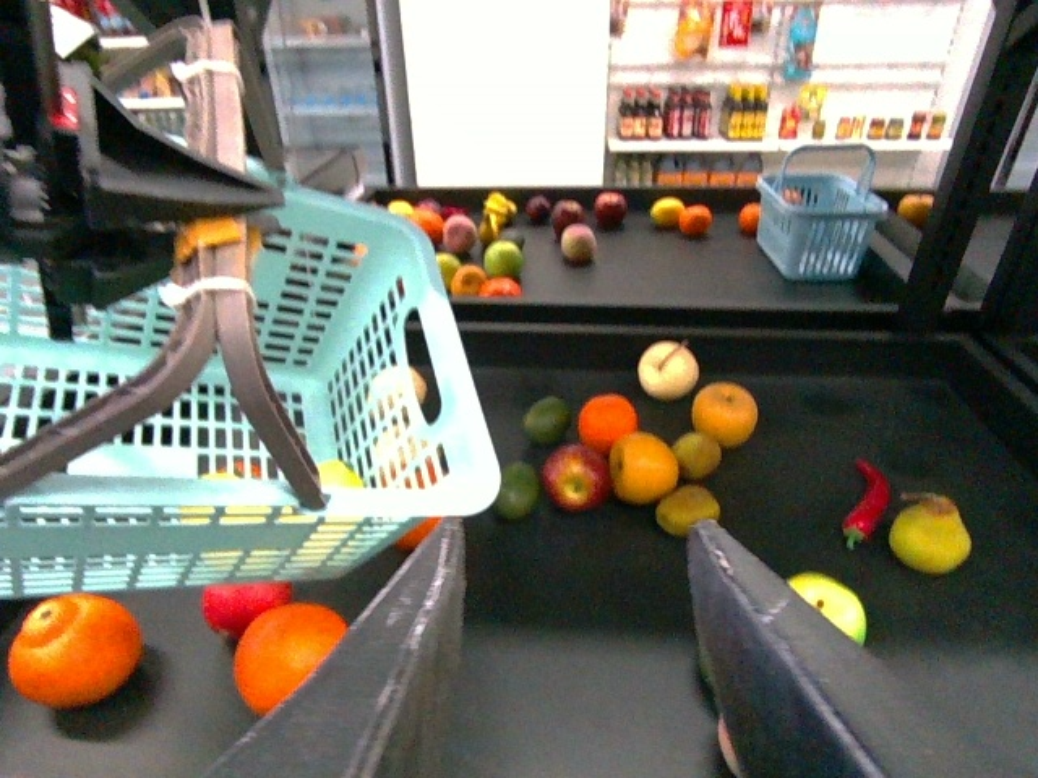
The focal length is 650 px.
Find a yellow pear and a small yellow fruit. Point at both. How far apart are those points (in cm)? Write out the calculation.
Yellow pear: at (928, 537), depth ≈ 65.8 cm
Small yellow fruit: at (338, 474), depth ≈ 52.2 cm
Offset in the image plane ≈ 57.3 cm
Depth offset = 65.8 - 52.2 = 13.6 cm
Straight-line distance = sqrt(offset in the image plane^2 + depth offset^2) = sqrt(57.3^2 + 13.6^2) = 58.9 cm
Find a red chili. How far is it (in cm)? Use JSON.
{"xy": [868, 501], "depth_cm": 74.7}
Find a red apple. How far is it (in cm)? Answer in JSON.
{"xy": [571, 477], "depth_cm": 73.4}
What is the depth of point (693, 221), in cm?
157.1
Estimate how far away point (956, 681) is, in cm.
57.7
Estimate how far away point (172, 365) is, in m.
0.235
